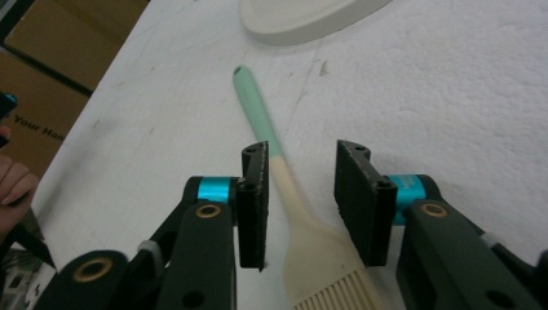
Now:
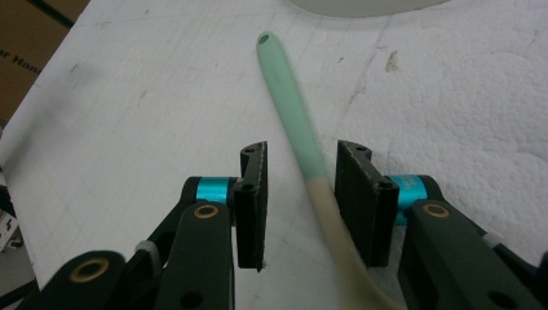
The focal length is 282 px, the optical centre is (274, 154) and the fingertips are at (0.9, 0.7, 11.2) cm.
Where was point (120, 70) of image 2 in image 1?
[133, 117]
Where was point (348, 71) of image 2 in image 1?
[296, 81]
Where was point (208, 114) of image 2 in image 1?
[201, 134]
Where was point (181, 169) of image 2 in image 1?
[182, 180]
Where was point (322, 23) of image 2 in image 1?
[278, 52]
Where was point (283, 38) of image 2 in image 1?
[252, 67]
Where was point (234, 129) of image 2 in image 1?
[220, 141]
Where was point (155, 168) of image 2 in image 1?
[162, 184]
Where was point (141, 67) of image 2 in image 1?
[149, 111]
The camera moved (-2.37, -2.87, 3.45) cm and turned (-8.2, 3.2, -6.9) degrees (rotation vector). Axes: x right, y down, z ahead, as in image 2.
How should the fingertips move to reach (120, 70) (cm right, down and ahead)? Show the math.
Same point in image 1: (133, 117)
Lens distortion: small
Without the rotation = (133, 117) rotated by (8.2, -3.2, 6.9) degrees = (116, 54)
Shift in y = 54 - 70 = -16 px
Pixels from centre = 54 - 154 = -100 px
Depth = (focal length * move down - pixels from centre * move ahead) / shift = (282 * (-2.87) - (-100) * 3.45) / (-16) = (-809.34 - (-345)) / (-16) = -464.34 / (-16) = 29.0 cm
Right of the camera = (x - centre x) * depth / focal length = (120 - 274) * 29.0 / 282 = -15.8 cm
Down from the camera = (y - centre y) * depth / focal length = (70 - 154) * 29.0 / 282 = -8.6 cm
Offset = (right, down, depth) - fingertips = (-15.8, -8.6, 29.0) - (0.9, 0.7, 11.2) = (-16.7, -9.3, 17.8) cm
Between the fingers? no
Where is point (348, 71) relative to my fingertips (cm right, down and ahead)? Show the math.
Same point in image 1: (296, 81)
Lens distortion: small
Without the rotation = (296, 81) rotated by (8.2, -3.2, 6.9) degrees = (292, 39)
Shift in x = 292 - 348 = -56 px
Pixels from centre = 292 - 274 = 18 px
Depth = (focal length * move right - pixels from centre * move ahead) / shift = (282 * (-2.37) - 18 * 3.45) / (-56) = (-668.34 - 62.1) / (-56) = -730.44 / (-56) = 13.0 cm
Right of the camera = (x - centre x) * depth / focal length = (348 - 274) * 13.0 / 282 = 3.4 cm
Down from the camera = (y - centre y) * depth / focal length = (71 - 154) * 13.0 / 282 = -3.8 cm
Offset = (right, down, depth) - fingertips = (3.4, -3.8, 13.0) - (0.9, 0.7, 11.2) = (2.5, -4.5, 1.8) cm
Between the fingers? no
